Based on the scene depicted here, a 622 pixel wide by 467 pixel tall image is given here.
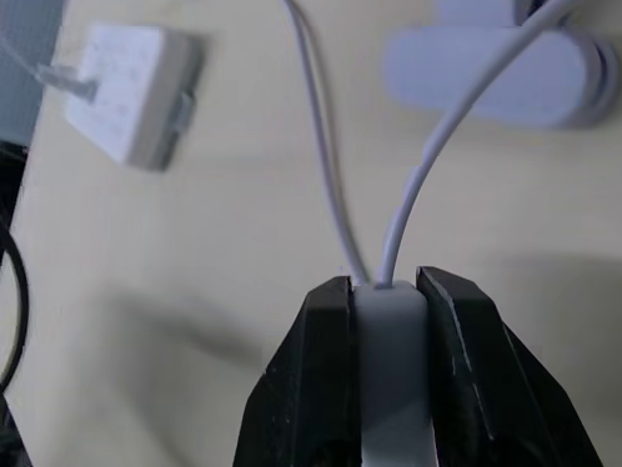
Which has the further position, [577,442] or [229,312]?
[229,312]

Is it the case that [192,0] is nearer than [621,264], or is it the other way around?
[621,264]

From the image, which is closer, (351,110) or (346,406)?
(346,406)

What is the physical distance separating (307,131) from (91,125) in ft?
0.695

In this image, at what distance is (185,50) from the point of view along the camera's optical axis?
1.042 ft

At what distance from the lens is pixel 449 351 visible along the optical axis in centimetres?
7.1

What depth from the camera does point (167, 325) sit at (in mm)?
297

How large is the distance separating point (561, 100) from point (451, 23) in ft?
0.137

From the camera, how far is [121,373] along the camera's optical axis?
13.22 inches

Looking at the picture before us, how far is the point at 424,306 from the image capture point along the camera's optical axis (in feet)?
0.266

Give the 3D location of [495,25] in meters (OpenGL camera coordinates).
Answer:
(0.051, 0.057, -0.133)

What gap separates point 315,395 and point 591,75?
4.27 inches

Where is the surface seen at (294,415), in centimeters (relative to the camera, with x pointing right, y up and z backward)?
(-0.2, -2.3, -6.2)

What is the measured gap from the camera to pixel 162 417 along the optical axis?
284 millimetres

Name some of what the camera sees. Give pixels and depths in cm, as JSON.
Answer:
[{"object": "switch", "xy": [390, 446], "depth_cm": 7.7}]

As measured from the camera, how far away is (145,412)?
301 mm

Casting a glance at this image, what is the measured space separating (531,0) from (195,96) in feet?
0.775

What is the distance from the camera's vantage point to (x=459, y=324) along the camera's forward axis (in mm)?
70
